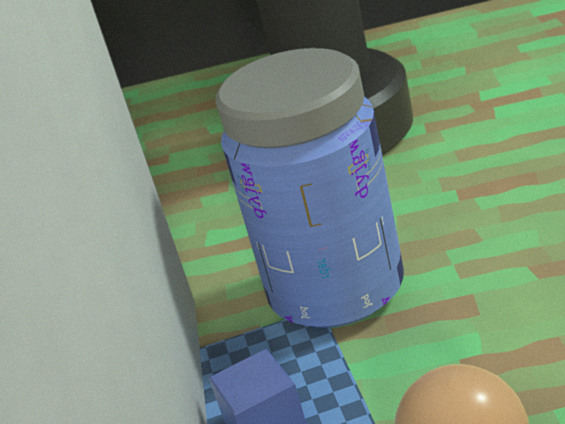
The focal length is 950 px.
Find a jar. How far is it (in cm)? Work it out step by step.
Location: (312, 185)
Edges: (278, 53), (346, 324)
Apparent size = √((346 - 278)² + (324 - 53)²) = 279 px
Real size ≈ 11.3 cm
Depth = focal length · real size / apparent size = 950 · 11.3 / 279 = 38.5 cm
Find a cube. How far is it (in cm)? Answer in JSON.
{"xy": [257, 392], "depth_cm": 33.7}
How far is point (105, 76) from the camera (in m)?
0.341
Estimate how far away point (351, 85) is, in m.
0.348
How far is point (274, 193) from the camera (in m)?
0.355
